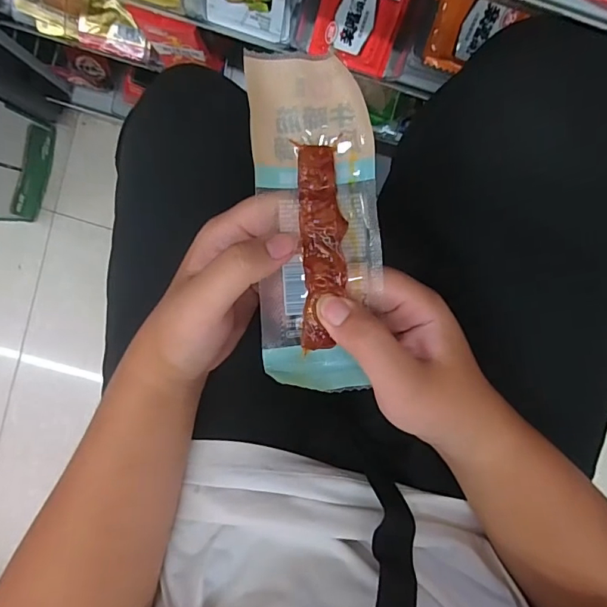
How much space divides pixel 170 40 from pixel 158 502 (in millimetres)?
460

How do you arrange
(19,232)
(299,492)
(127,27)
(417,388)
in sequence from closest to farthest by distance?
1. (417,388)
2. (299,492)
3. (127,27)
4. (19,232)

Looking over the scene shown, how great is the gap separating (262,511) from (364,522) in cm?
7.0

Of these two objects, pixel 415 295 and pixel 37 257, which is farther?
pixel 37 257

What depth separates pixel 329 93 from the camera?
24.6cm

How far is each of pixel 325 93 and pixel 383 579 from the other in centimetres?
27.0

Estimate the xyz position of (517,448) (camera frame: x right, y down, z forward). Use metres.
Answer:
(0.122, 0.082, 0.264)

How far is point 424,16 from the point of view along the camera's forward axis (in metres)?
0.41

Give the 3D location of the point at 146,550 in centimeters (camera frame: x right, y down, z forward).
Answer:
(-10.1, 16.0, 30.2)

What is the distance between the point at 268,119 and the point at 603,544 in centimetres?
30.3

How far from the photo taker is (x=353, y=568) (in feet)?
0.93

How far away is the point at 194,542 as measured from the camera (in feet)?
1.07

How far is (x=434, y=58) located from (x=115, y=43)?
1.236ft

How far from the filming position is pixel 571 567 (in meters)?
0.27

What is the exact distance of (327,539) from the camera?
30.3cm

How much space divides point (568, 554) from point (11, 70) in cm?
85.1

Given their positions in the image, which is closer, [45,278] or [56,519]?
[56,519]

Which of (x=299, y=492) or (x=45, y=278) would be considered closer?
(x=299, y=492)

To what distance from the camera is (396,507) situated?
30.0 centimetres

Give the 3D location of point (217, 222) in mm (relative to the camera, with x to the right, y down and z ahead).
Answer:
(-49, -46, 263)

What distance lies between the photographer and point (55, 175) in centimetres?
88.7

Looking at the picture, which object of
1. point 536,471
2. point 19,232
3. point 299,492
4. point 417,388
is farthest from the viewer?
point 19,232

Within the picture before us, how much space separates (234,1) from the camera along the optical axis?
40.5cm
